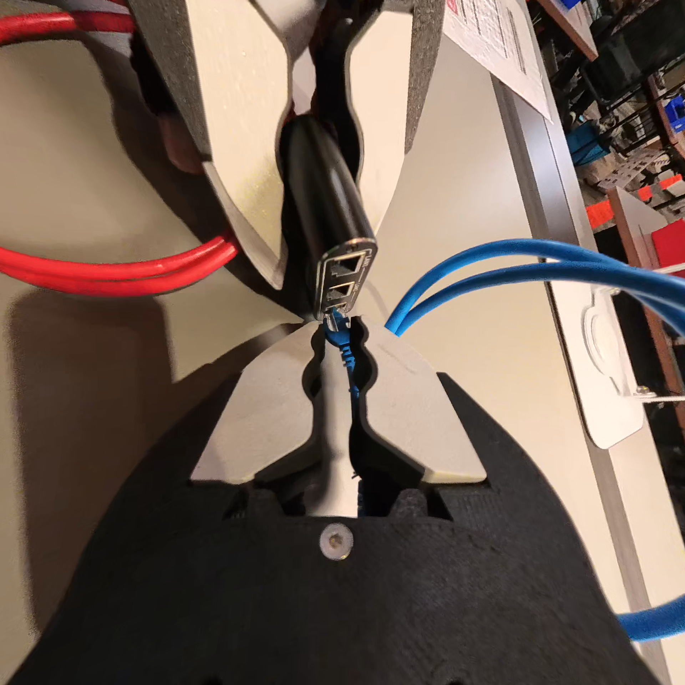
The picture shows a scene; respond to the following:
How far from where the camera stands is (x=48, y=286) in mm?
105

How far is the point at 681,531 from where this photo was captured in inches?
53.28

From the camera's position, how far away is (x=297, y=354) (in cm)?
10.4

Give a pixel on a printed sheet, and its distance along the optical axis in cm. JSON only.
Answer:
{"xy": [500, 48], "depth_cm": 39.1}

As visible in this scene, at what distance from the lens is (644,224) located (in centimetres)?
130.7

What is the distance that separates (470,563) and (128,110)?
0.696 ft

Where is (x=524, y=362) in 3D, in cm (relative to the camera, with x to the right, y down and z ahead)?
(16.8, 1.8, 26.5)

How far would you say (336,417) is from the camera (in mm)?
159

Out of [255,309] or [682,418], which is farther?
[682,418]

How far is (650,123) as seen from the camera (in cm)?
368.2

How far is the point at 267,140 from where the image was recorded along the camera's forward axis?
97 mm

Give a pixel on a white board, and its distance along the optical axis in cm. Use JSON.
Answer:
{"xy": [611, 370], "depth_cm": 34.4}

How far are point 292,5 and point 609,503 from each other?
0.446m

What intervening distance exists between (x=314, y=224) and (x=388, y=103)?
57 mm

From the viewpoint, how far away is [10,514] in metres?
0.093

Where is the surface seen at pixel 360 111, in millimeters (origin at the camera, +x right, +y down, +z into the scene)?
(7, -83, 104)

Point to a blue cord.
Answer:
(344, 355)

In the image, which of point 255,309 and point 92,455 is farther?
point 255,309

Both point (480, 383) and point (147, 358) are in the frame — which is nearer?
point (147, 358)

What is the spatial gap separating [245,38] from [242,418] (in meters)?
0.107
